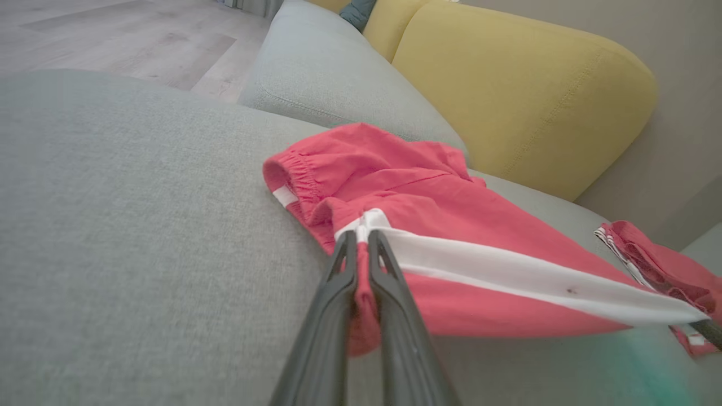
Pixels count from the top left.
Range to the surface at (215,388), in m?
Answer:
0.121
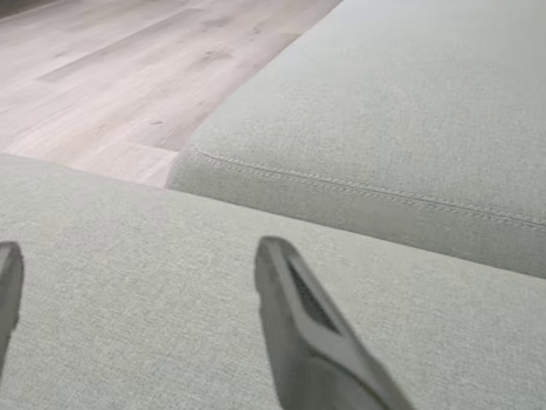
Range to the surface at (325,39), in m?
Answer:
1.005
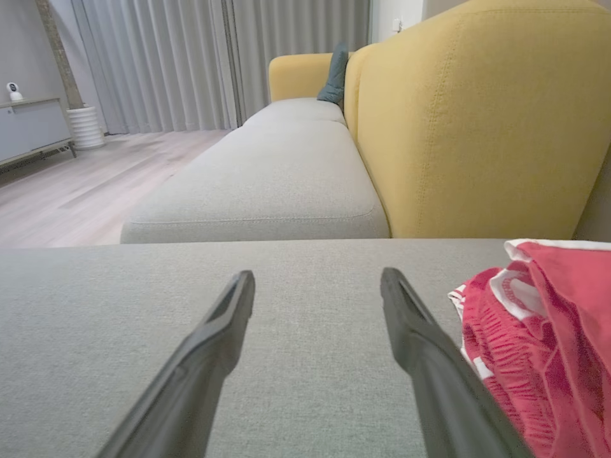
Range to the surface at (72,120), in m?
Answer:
2.906
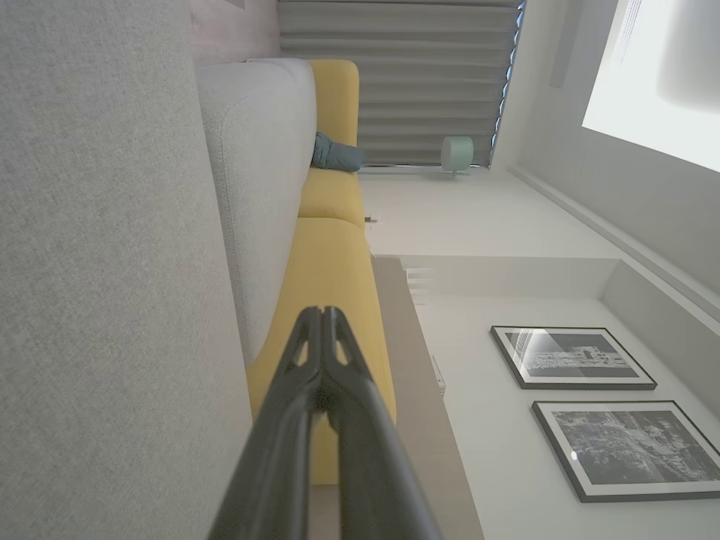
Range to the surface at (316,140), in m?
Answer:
2.428
